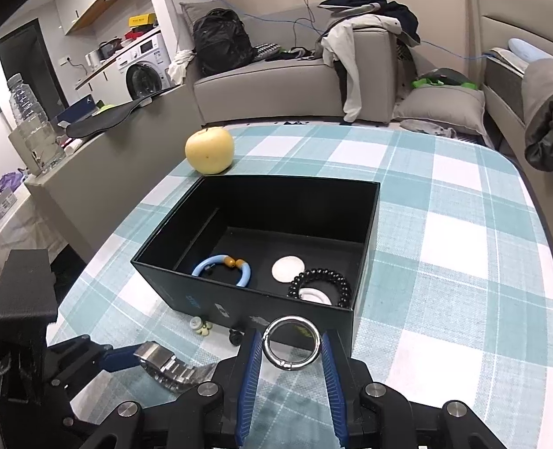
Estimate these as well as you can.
Which sits closer to the camera, the spot at column 429, row 237 or the spot at column 316, row 61, in this frame?
The spot at column 429, row 237.

How much deeper does the spot at column 99, row 166 sit in the image than the spot at column 103, row 384? In millimetres, please.
204mm.

What distance is the spot at column 472, row 137 from the camera at? In millimetres, please.
1031mm.

How far away does the spot at column 77, row 240 sit from the point where this was shot? In millimetres, please.
448mm.

Camera-to-spot at column 468, row 226 range? In millimetres, please.
239mm.

